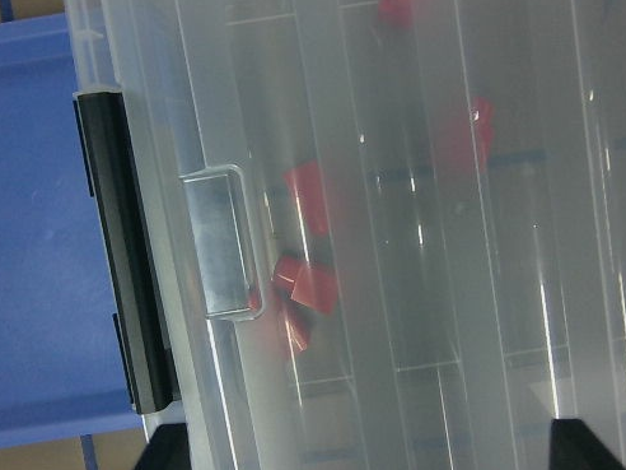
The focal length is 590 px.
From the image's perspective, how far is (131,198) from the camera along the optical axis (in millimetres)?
314

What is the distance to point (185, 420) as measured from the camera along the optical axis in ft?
1.104

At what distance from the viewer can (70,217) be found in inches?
19.01

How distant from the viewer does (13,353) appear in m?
0.500

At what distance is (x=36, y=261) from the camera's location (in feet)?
1.604

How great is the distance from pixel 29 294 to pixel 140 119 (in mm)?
253

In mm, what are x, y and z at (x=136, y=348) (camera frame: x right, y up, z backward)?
(-95, -61, -320)

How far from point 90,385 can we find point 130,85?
287 mm

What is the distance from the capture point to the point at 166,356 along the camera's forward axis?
0.327 meters

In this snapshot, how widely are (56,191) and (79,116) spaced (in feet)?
0.634

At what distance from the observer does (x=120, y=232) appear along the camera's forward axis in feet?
1.026

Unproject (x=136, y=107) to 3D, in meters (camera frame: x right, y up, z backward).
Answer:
(-0.094, 0.068, -0.315)

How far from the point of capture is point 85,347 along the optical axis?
19.62 inches

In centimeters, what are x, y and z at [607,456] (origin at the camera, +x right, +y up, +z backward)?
(6.2, -4.7, -12.5)

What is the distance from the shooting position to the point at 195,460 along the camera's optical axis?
1.119 feet

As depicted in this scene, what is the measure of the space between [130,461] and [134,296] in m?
0.262
